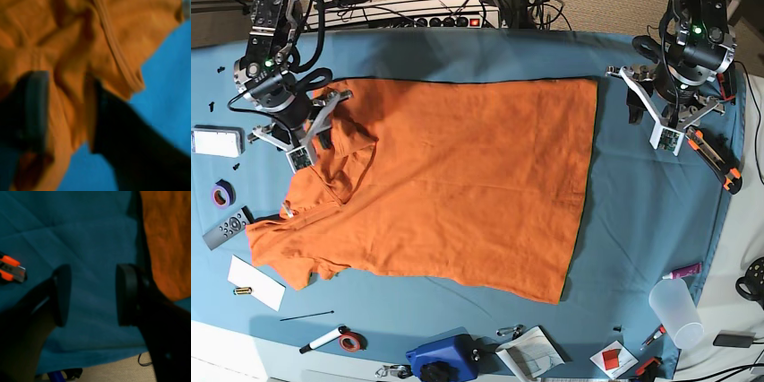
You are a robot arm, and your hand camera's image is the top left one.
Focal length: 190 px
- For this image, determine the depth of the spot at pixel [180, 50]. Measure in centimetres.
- 22.6 cm
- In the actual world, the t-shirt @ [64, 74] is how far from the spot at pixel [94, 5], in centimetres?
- 7.2 cm
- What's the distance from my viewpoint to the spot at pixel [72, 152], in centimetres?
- 17.2 cm
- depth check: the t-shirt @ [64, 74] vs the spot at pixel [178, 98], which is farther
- The spot at pixel [178, 98]
